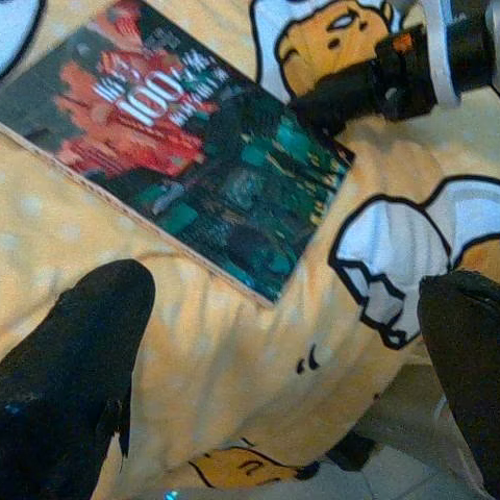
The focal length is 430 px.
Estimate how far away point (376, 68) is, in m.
0.271
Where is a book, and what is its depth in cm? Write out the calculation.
Position in the image: (129, 106)
Opposite edges: (50, 51), (315, 230)
Size in pixels = sqrt((315 - 50)**2 + (230 - 51)**2) = 320 px
Real size ~ 20.5 cm
Distance from the camera = focal length * real size / size in pixels = 430 * 20.5 / 320 = 27.5 cm
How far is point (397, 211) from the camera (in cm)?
31.2
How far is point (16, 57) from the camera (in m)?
0.263
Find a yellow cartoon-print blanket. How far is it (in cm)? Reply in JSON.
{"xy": [243, 382], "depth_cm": 27.0}
